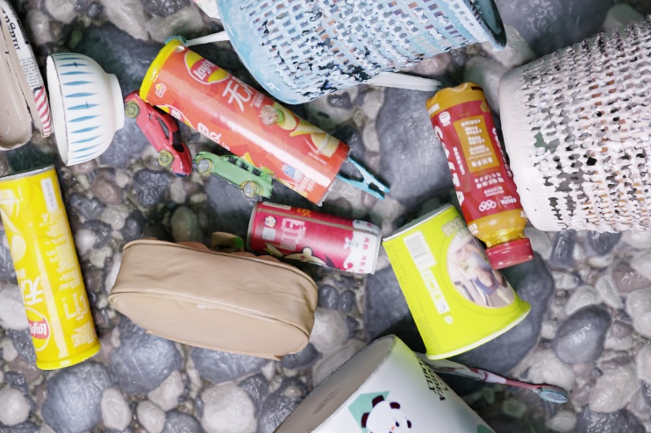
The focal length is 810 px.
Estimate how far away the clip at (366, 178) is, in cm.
83.5
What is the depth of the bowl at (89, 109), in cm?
84.0
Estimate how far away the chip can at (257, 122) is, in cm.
81.8
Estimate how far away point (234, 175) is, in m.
0.826
